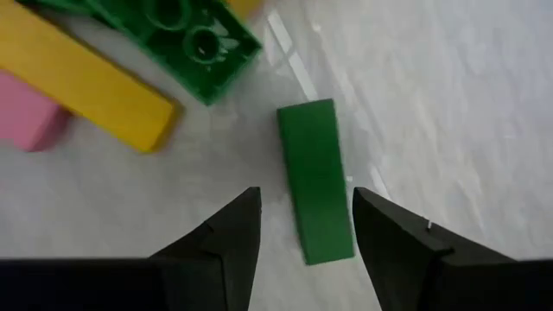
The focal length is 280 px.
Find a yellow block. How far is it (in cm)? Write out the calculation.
Position in the image: (43, 56)
Endpoints: (61, 103), (93, 52)
Size in pixels = sqrt((93 - 61)^2 + (103 - 52)^2) = 60 px
Actual size: about 2.4 cm
Depth = focal length * actual size / size in pixels = 280 * 2.4 / 60 = 11.2 cm
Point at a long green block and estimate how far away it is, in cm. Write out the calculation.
Position in the image: (308, 123)
Endpoints: (304, 104), (330, 260)
Size in pixels = sqrt((330 - 304)^2 + (260 - 104)^2) = 158 px
Actual size: about 7.3 cm
Depth = focal length * actual size / size in pixels = 280 * 7.3 / 158 = 12.9 cm
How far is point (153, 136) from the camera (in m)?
0.115
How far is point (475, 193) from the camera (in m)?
0.144
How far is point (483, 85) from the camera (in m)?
0.135
